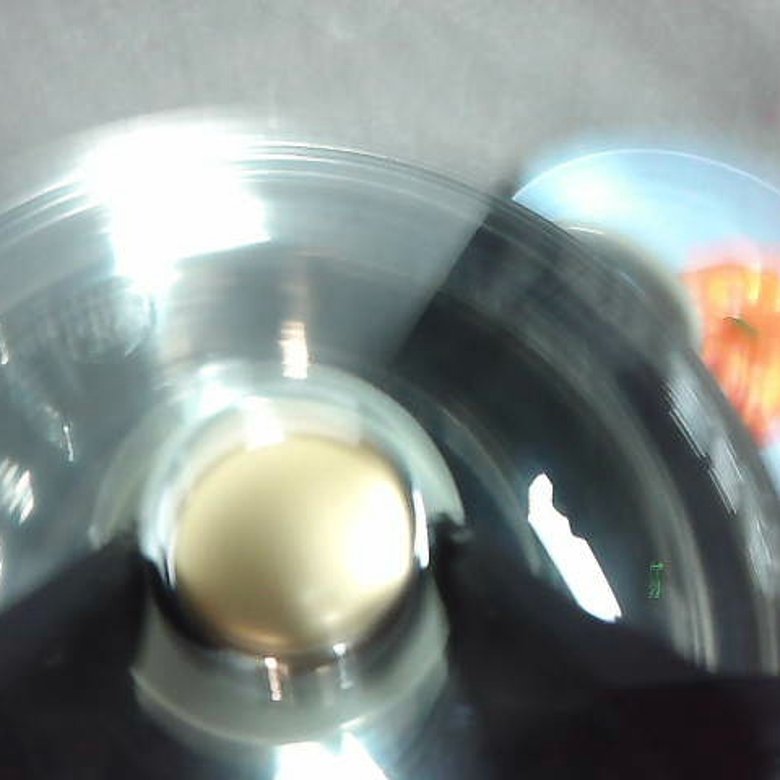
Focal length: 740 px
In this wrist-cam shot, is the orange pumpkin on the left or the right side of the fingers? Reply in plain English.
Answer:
Right, judging by the image.
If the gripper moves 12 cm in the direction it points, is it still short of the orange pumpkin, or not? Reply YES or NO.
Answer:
YES
